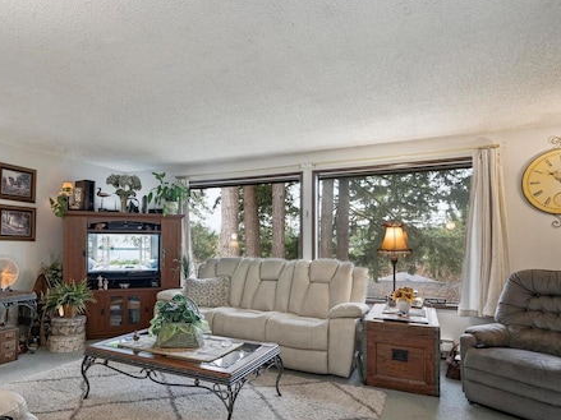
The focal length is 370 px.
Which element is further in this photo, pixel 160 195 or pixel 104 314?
pixel 160 195

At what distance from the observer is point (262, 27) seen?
2.01 m

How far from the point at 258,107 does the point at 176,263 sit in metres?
2.68

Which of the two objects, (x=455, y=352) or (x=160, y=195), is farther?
(x=160, y=195)

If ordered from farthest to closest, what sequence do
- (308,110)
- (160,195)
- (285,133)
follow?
(160,195) > (285,133) > (308,110)

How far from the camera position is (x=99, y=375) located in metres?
2.99

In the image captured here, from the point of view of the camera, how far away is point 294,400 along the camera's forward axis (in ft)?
9.01

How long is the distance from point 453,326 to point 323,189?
82.8 inches

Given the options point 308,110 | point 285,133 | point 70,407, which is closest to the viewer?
point 70,407

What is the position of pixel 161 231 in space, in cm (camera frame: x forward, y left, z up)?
(486, 164, -30)

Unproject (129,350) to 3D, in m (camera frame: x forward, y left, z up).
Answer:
(2.48, 1.09, -1.02)

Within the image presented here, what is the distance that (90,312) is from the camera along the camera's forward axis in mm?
4187

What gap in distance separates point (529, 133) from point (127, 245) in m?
4.65

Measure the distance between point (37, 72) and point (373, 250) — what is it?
3.80 meters

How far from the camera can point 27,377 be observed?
2.90 meters

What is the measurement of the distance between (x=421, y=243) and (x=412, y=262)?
24cm

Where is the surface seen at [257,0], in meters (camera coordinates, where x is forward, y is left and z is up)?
(1.79, 0.12, 0.97)

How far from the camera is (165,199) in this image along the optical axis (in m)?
5.05

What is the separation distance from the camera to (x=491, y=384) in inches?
108

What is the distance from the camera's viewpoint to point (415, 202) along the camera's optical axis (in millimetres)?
4474

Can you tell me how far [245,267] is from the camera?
172 inches

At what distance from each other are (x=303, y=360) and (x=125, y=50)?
282cm
